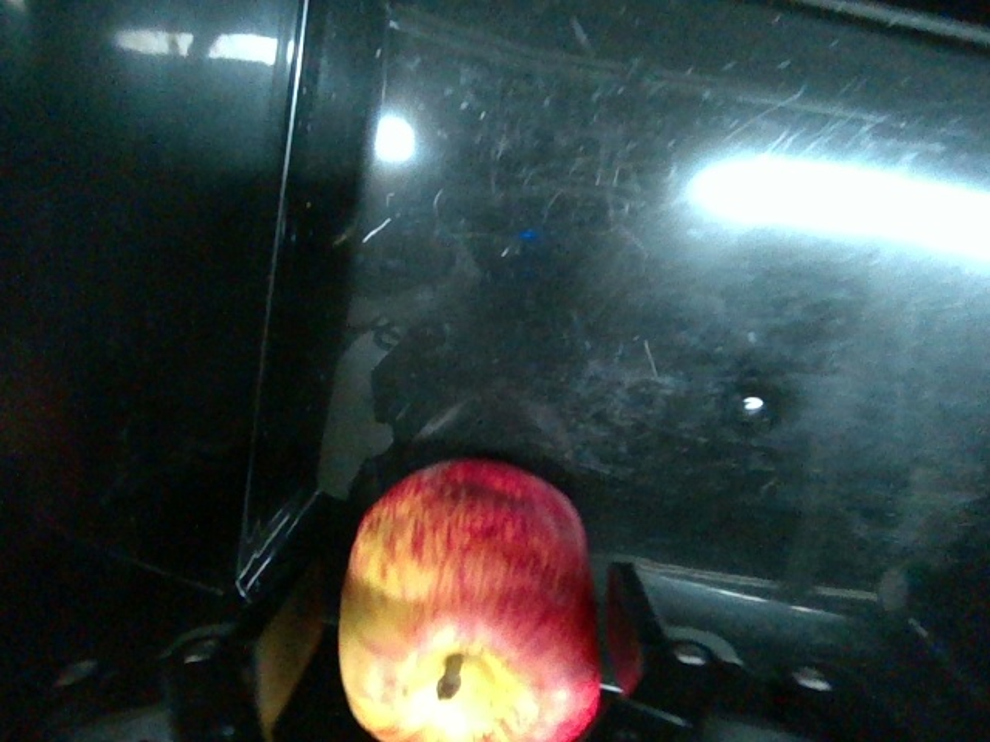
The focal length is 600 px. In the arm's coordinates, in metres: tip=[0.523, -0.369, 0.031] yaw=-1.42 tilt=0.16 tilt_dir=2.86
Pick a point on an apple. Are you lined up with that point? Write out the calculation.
Apple: at (467, 600)
Spot straight below the gripper: (462, 604)
Gap right in the picture ≈ 0.006 m
Gap up in the picture ≈ 0.022 m
Picture right, in the arm's axes = (cos(yaw), sin(yaw)) = (cos(-1.42), sin(-1.42)) = (0.150, -0.989)
Picture up, in the arm's axes = (-sin(yaw), cos(yaw)) = (0.989, 0.150)
Move = gap right * picture right + gap up * picture up = 0.006 * (0.150, -0.989) + 0.022 * (0.989, 0.150) = (0.023, -0.003) m
Target = tip + move = (0.523, -0.369) + (0.023, -0.003) = (0.546, -0.372) m
Distance to move = sqrt(0.023^2 + (-0.003)^2) = 0.023 m
Lined up (within 0.02 m)? 0.023 >= 0.02, so no
